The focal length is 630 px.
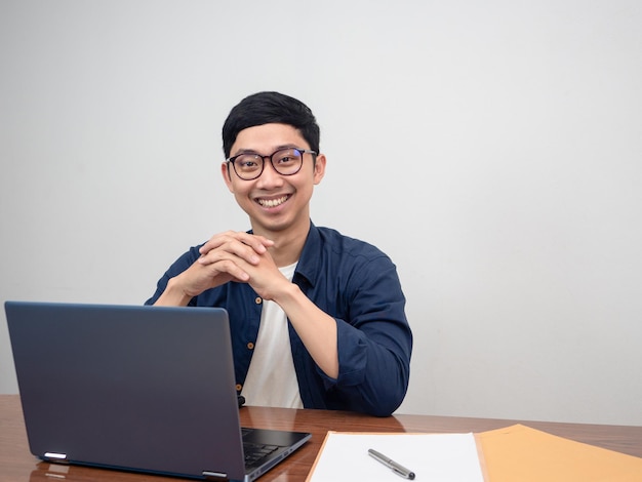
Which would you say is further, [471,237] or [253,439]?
[471,237]

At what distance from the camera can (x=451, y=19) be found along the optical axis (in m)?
2.19

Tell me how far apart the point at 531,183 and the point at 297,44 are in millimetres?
1000

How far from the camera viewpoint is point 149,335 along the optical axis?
90 cm

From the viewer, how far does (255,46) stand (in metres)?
2.46

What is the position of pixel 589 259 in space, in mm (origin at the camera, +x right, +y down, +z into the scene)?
(890, 63, 2107)

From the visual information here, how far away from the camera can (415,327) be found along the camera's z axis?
231 centimetres

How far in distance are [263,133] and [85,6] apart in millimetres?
1617

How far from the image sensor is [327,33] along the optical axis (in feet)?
7.72

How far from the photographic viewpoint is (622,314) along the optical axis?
2.09 meters

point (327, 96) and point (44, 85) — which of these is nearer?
point (327, 96)

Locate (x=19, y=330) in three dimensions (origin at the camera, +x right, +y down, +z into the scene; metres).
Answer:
(-0.47, 0.14, 0.98)

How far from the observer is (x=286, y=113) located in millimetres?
1583

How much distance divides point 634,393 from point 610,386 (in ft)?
0.24

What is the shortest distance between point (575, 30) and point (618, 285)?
0.85 m

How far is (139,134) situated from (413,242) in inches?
48.3

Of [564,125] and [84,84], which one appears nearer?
[564,125]

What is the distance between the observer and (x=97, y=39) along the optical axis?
8.83ft

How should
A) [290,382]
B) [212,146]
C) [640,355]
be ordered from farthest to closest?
1. [212,146]
2. [640,355]
3. [290,382]

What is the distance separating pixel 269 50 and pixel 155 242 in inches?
35.8

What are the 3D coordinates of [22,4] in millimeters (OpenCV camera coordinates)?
(-1322, -1045, 2807)

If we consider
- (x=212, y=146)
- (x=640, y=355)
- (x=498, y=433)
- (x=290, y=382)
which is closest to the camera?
(x=498, y=433)

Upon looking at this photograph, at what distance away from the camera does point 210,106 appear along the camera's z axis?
99.8 inches
